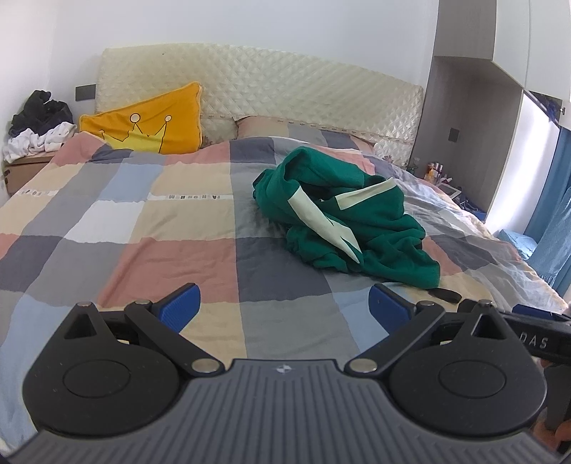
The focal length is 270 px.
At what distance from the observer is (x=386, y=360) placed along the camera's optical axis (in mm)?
63

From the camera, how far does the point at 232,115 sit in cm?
122.0

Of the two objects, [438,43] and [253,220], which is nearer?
[253,220]

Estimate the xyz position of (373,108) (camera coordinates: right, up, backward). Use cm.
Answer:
(47.0, 62.0, -131.4)

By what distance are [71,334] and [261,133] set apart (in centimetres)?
114.0

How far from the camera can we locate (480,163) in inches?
53.32

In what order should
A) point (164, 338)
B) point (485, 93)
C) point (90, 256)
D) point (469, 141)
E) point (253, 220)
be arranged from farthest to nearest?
point (469, 141)
point (485, 93)
point (253, 220)
point (90, 256)
point (164, 338)

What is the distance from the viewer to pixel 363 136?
1369mm

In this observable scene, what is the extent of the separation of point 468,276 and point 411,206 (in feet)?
1.296

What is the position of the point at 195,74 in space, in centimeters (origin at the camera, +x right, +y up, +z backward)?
(-43.4, 71.7, -110.3)

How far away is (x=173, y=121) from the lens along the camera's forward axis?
1050 millimetres

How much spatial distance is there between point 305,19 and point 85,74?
1260mm

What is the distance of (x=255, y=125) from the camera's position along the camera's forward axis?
3.837 ft

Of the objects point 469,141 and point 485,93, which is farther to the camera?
point 469,141

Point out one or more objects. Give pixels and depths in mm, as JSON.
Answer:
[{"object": "checked quilt", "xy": [160, 250], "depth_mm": 496}]

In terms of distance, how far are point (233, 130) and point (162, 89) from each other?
42.7 centimetres

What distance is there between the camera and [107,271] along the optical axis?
16.15 inches

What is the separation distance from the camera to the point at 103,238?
1.611 ft
